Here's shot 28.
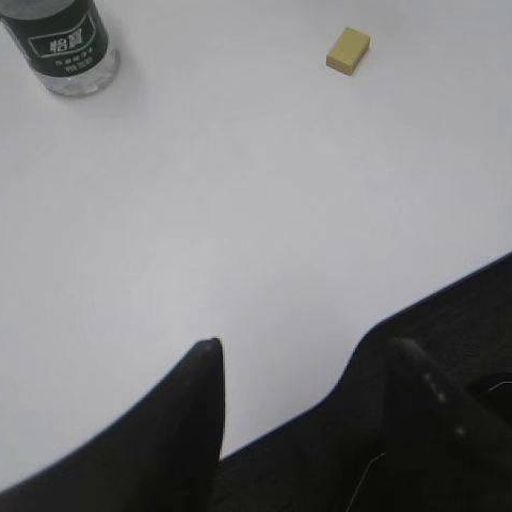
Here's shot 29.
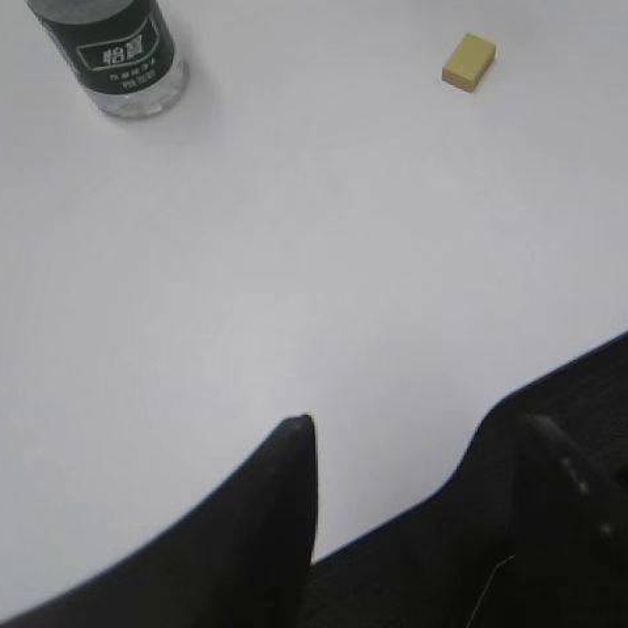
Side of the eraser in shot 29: right.
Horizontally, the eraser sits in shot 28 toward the right.
